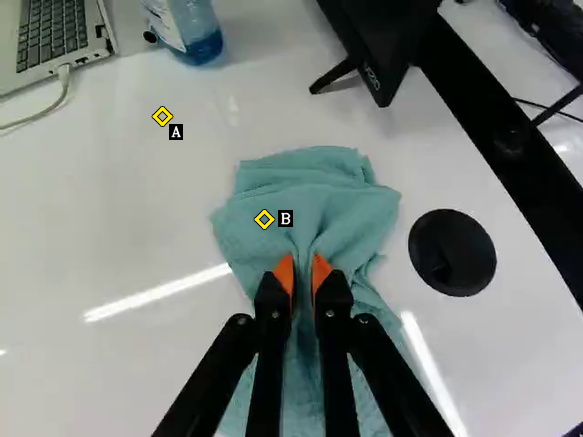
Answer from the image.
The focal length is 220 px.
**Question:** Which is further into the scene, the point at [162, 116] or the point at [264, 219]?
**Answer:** The point at [162, 116].

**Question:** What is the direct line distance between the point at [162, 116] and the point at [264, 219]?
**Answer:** 8 in.

